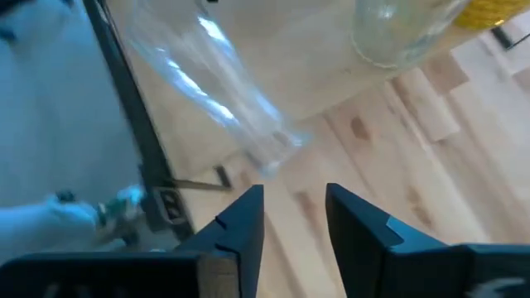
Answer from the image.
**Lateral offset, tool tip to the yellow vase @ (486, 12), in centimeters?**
14.3 cm to the right.

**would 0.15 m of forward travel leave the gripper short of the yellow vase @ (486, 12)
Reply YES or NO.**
NO.

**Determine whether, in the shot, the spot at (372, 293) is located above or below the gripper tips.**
Below.

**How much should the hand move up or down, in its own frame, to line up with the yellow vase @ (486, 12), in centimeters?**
8.0 cm up.

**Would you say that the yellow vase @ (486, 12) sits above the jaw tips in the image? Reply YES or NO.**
YES.

